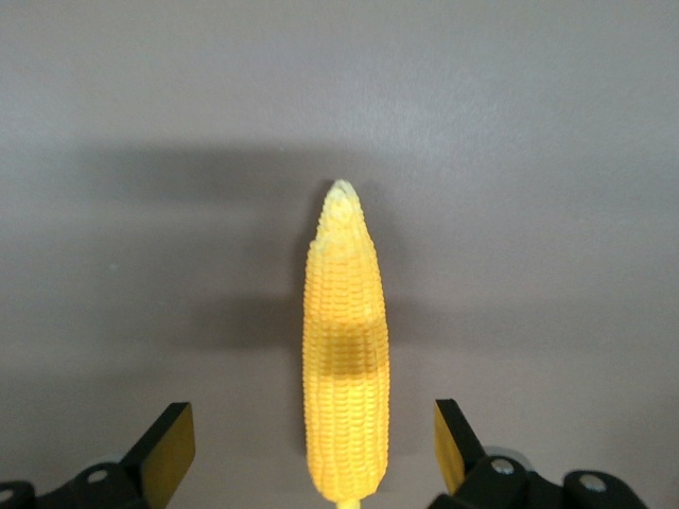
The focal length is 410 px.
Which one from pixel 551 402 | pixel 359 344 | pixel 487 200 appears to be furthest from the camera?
pixel 551 402

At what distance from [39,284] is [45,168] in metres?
0.069

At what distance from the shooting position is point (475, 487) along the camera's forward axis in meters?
0.096

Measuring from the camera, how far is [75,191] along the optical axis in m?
0.227

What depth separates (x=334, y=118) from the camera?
0.219 meters

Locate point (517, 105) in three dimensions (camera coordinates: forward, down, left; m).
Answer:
(0.219, -0.081, -0.094)

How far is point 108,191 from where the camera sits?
0.227 metres

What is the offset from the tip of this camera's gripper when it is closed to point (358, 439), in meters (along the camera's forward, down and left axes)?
(0.054, 0.038, -0.019)

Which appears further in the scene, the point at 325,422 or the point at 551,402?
the point at 551,402

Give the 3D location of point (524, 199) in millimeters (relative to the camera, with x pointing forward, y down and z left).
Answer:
(232, -32, -103)

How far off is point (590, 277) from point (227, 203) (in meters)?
0.217

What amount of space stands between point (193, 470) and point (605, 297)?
286mm

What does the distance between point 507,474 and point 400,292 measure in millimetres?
148

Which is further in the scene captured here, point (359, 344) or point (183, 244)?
point (183, 244)

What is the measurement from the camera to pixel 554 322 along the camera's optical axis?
250mm

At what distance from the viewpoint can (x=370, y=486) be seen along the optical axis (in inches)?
9.01

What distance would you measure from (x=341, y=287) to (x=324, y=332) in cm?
2.5

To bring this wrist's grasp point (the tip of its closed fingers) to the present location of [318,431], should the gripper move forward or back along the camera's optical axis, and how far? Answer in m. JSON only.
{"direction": "forward", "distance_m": 0.057}

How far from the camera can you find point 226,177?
0.226 m

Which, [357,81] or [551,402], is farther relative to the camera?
[551,402]

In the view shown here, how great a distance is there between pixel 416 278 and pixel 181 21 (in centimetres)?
18.6

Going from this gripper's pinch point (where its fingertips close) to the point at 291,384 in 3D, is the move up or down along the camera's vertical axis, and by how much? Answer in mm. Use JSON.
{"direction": "down", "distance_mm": 21}

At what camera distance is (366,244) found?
0.687ft

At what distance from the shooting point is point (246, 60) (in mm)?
212

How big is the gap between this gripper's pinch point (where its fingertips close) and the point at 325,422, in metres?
0.060

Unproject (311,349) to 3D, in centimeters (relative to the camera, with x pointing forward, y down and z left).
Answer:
(21.4, 4.9, 1.6)

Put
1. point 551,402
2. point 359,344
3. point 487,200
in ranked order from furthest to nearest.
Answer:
1. point 551,402
2. point 487,200
3. point 359,344
